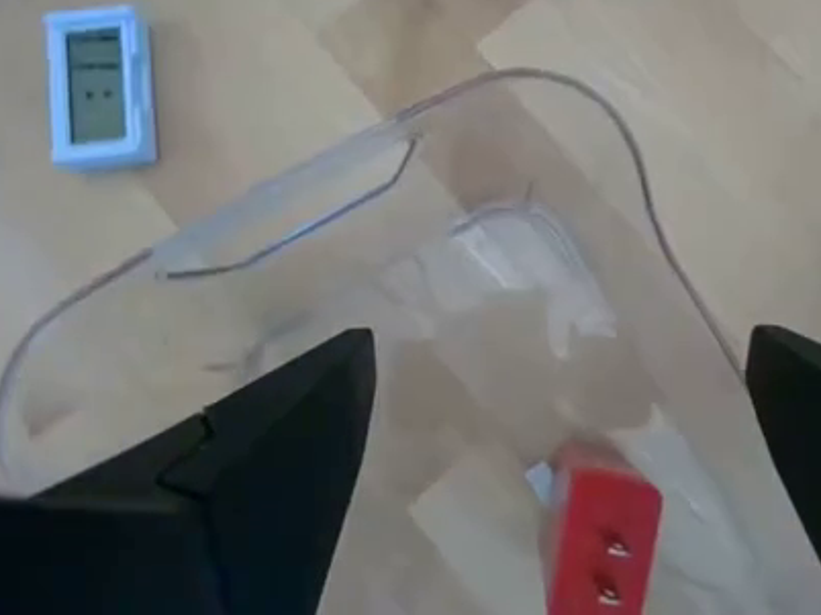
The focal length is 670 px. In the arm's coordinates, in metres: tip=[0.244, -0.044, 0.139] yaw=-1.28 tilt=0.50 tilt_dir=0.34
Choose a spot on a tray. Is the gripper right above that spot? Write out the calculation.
Tray: at (266, 215)
Spot straight below the gripper: (545, 344)
Offset right in the picture: about -0.112 m
Offset up in the picture: about 0.050 m
Picture right, in the arm's axes = (cos(yaw), sin(yaw)) = (cos(-1.28), sin(-1.28)) = (0.287, -0.958)
Picture up, in the arm's axes = (-sin(yaw), cos(yaw)) = (0.958, 0.287)
Move = offset right * picture right + offset up * picture up = -0.112 * (0.287, -0.958) + 0.050 * (0.958, 0.287) = (0.016, 0.122) m
Goal = tip + move = (0.244, -0.044) + (0.016, 0.122) = (0.260, 0.078) m
Distance to move = sqrt(0.016^2 + 0.122^2) = 0.123 m
Lined up (within 0.02 m)? 0.123 >= 0.02, so no
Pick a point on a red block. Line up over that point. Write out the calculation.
Red block: at (597, 532)
Spot straight below the gripper: (545, 344)
Offset right in the picture: about 0.014 m
Offset up in the picture: about -0.054 m
Picture right, in the arm's axes = (cos(yaw), sin(yaw)) = (cos(-1.28), sin(-1.28)) = (0.287, -0.958)
Picture up, in the arm's axes = (-sin(yaw), cos(yaw)) = (0.958, 0.287)
Move = offset right * picture right + offset up * picture up = 0.014 * (0.287, -0.958) + (-0.054) * (0.958, 0.287) = (-0.048, -0.029) m
Goal = tip + move = (0.244, -0.044) + (-0.048, -0.029) = (0.196, -0.073) m
Distance to move = sqrt((-0.048)^2 + (-0.029)^2) = 0.056 m
Lined up to begin with (within 0.02 m)? 0.056 >= 0.02, so no
